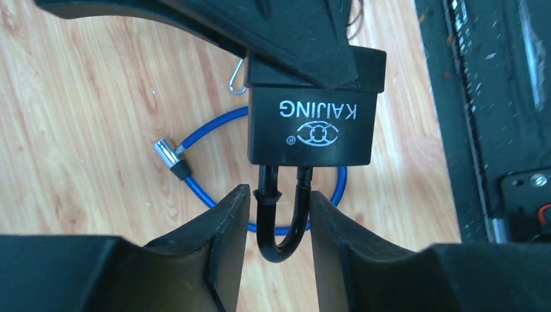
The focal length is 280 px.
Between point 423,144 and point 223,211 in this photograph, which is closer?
point 223,211

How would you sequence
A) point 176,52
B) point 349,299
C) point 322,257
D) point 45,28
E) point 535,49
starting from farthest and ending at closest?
point 45,28 > point 176,52 > point 535,49 > point 322,257 > point 349,299

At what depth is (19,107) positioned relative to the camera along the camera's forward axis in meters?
0.435

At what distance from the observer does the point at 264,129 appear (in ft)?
0.351

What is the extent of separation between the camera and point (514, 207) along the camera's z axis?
32.5cm

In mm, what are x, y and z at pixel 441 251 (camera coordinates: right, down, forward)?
(20, 11, 34)

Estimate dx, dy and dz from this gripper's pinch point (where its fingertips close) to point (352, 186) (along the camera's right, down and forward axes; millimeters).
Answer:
(93, 16, 210)

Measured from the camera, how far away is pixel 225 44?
0.119 m

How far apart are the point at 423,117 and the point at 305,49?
290mm

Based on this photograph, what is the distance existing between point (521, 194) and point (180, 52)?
0.457m

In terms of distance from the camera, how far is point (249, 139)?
11.0 centimetres

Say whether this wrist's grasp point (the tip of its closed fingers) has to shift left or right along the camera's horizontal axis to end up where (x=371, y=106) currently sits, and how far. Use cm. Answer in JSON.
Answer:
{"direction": "right", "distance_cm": 3.7}

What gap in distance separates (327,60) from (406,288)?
7.8 centimetres

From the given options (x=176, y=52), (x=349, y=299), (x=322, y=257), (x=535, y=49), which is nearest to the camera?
(x=349, y=299)

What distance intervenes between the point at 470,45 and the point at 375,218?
23.1 cm

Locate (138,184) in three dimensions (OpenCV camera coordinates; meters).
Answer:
(-0.210, 0.038, 0.414)

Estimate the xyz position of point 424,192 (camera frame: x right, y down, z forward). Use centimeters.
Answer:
(17.8, 4.2, 34.5)

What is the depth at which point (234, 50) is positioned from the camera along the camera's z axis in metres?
0.120

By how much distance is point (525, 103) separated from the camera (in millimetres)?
312

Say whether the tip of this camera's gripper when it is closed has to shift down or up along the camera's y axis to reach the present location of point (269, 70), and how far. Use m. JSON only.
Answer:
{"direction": "up", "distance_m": 0.050}

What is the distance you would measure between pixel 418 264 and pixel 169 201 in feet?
1.364

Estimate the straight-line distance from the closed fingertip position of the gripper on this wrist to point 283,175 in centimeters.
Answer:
22.4

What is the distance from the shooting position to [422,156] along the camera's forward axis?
340mm

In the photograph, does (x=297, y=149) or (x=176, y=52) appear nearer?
(x=297, y=149)

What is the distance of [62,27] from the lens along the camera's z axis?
15.93 inches

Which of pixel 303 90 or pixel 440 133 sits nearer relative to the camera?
pixel 303 90

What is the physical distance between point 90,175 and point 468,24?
21.55 inches
